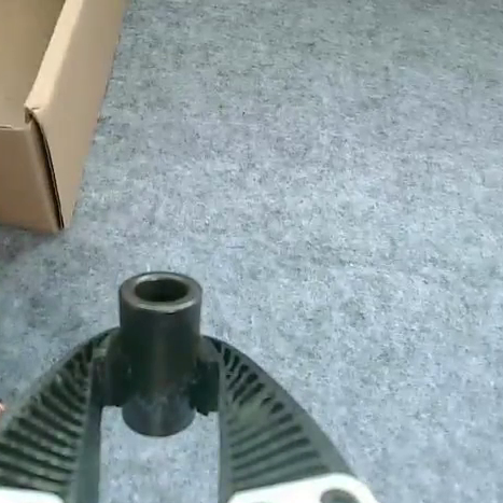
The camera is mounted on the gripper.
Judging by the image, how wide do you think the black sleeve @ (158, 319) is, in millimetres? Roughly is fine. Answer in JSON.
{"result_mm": 21}
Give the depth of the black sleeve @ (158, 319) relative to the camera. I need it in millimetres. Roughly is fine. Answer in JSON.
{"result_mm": 103}
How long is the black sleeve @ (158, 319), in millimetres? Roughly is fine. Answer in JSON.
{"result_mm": 38}
